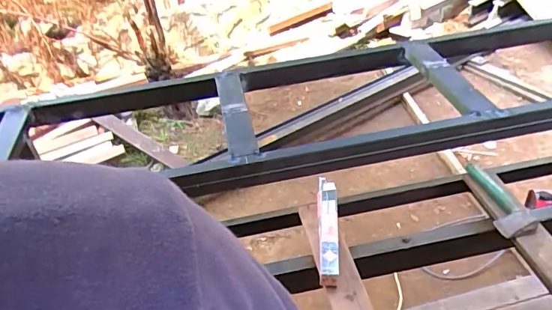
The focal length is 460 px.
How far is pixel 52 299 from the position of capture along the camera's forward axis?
5.32 inches

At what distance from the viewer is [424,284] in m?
1.97

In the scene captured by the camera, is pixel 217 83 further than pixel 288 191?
No

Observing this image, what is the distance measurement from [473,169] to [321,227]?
51.6 cm

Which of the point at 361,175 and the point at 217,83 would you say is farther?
the point at 361,175

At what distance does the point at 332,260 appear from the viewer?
114.2cm

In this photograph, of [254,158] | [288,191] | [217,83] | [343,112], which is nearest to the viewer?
[254,158]

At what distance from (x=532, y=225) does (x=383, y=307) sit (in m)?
0.83

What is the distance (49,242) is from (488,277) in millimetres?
2193

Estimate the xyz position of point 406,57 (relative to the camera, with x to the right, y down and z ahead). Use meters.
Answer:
(0.357, -0.269, 1.275)

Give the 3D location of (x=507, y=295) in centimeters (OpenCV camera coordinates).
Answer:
(91.1, 55.3, 182.9)

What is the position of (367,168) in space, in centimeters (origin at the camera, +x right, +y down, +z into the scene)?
(50.7, 7.7, 258.7)

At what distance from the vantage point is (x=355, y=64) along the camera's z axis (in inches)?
49.76

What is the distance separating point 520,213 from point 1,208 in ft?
4.29

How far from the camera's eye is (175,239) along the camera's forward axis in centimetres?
16.6

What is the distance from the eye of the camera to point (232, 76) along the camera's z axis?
1200 mm

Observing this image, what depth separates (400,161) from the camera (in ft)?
8.60

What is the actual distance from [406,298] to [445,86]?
3.822ft

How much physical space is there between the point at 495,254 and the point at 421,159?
767mm

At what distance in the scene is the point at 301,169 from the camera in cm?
91.4

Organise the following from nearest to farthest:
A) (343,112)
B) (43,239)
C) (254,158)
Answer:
(43,239) → (254,158) → (343,112)

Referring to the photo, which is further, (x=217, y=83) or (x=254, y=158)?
(x=217, y=83)

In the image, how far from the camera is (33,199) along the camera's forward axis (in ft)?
0.50
